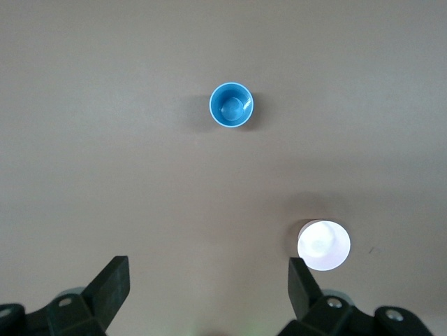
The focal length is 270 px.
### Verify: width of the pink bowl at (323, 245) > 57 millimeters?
Yep.

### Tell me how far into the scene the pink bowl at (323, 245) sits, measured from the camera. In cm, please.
Approximately 65.0 centimeters.

